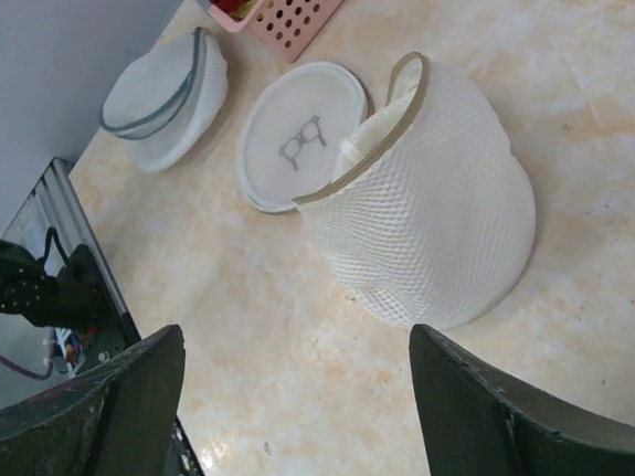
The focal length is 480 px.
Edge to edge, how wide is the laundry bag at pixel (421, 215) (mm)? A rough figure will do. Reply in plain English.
The width across the laundry bag at pixel (421, 215) works out to 162 mm.

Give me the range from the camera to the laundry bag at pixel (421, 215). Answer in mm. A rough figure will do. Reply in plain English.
The camera sees the laundry bag at pixel (421, 215) at a depth of 287 mm.

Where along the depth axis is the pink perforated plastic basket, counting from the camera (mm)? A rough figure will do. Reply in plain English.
From the viewpoint of this photo, the pink perforated plastic basket is 474 mm away.

